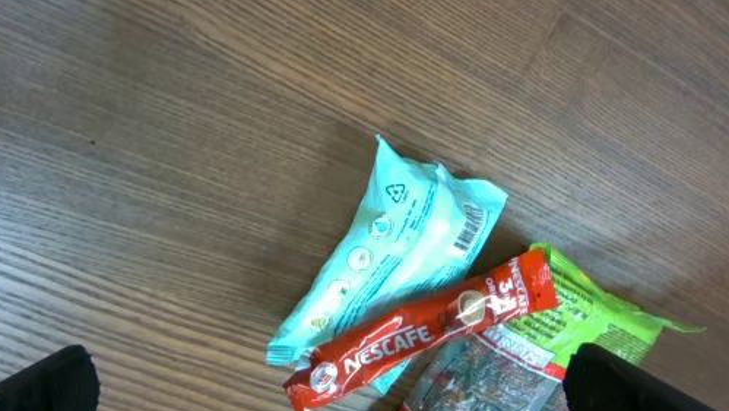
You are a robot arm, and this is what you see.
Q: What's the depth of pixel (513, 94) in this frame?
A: 25.8 centimetres or so.
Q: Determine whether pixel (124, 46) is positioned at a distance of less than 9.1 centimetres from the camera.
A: no
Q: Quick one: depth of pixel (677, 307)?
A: That's 34.6 centimetres.
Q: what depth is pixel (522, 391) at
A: I'd say 29.2 centimetres.
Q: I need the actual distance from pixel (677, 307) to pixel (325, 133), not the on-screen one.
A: I get 28.5 centimetres.
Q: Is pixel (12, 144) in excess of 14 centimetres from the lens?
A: yes
